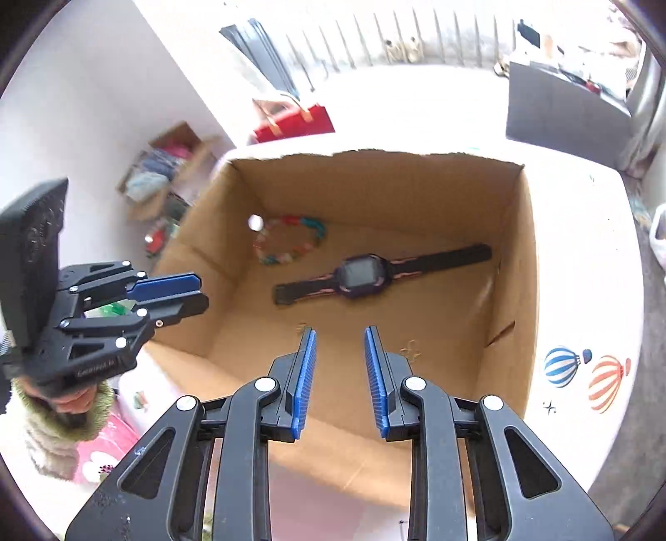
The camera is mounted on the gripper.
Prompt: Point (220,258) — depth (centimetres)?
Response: 26 cm

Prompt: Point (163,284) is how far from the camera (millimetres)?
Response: 135 mm

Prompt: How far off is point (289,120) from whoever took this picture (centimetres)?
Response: 95 cm

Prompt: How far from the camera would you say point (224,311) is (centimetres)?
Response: 28 cm

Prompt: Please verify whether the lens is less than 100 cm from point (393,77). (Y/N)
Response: N

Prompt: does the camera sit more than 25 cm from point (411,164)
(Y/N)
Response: N

